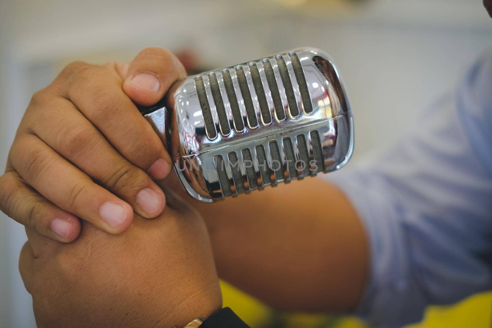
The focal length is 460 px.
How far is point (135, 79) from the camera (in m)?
0.283
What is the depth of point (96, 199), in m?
0.261
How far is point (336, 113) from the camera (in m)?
0.258
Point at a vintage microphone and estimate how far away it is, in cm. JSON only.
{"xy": [255, 124], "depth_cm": 25.5}
